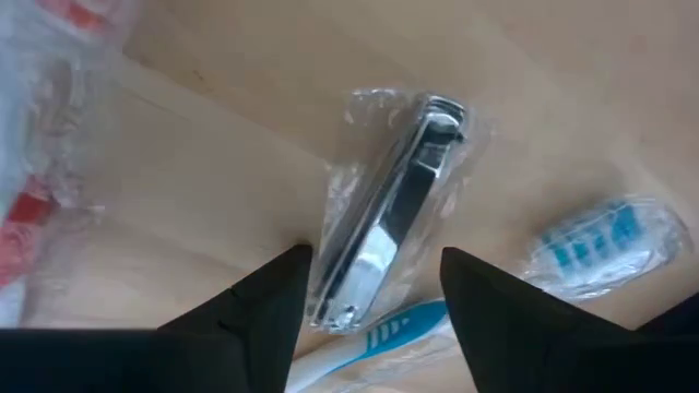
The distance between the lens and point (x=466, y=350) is 3.5 in.
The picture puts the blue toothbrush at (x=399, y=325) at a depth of 4.4 in.
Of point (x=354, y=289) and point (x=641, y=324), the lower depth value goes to point (x=354, y=289).
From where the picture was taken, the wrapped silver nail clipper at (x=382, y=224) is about 3.2 in away.
